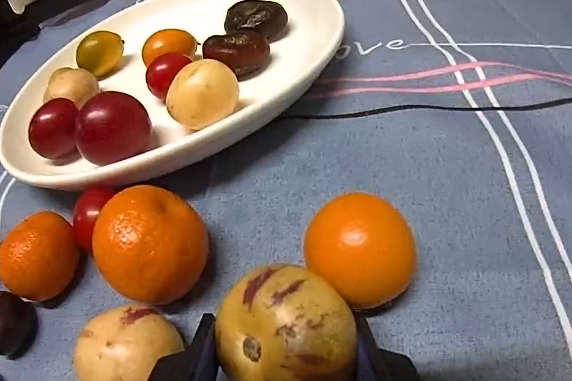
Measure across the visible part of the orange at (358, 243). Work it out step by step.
Physical size ≈ 3.8 cm
Edge pixels: (319, 210), (407, 286)
Size in pixels = sqrt((407 - 319)^2 + (286 - 210)^2) = 116 px
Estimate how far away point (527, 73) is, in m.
0.179
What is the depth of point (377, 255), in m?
0.112
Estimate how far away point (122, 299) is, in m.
0.150
